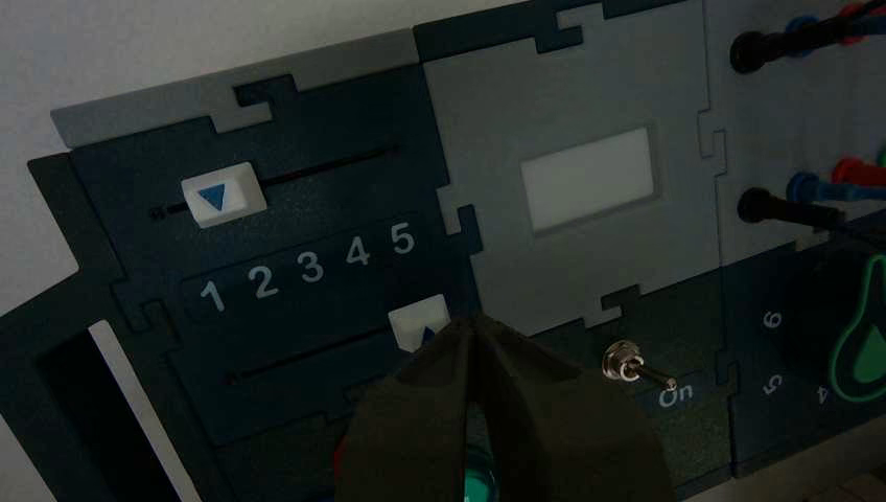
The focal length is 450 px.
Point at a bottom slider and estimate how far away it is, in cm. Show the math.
Pixel: (419, 318)
Opposite edges: (394, 334), (450, 314)
Span in the image = sqrt((450 - 394)**2 + (334 - 314)**2) = 59 px
Real span ~ 1.9 cm
Distance from the camera = focal length * real span / span in the image = 450 * 1.9 / 59 = 14.5 cm
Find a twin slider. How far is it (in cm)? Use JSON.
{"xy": [220, 196], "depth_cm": 11.6}
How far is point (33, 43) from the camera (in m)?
0.113
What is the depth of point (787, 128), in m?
0.171
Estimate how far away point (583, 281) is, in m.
0.166
